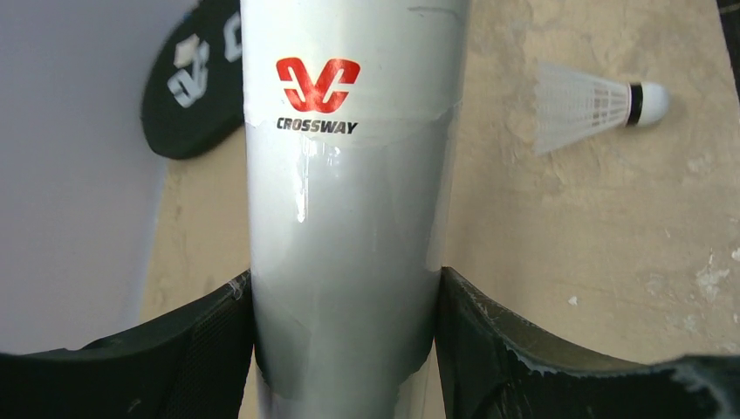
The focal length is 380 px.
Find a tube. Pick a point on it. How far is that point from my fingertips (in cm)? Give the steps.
Where the fingertips would meet: at (355, 276), depth: about 14.8 cm
Tube: at (352, 63), depth: about 8.6 cm
Ahead = object depth - fingertip depth = 8.6 - 14.8 = -6.2 cm
Right of the fingertips: about 0.3 cm
Down from the fingertips: about -5.9 cm
Total distance = sqrt(ahead^2 + right^2 + down^2) = sqrt((-6.2)^2 + 0.3^2 + (-5.9)^2) = 8.6 cm
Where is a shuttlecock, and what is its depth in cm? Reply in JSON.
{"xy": [586, 104], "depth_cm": 25.3}
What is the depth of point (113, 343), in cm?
7.3
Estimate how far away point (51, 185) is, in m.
0.516
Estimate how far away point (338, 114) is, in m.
0.089
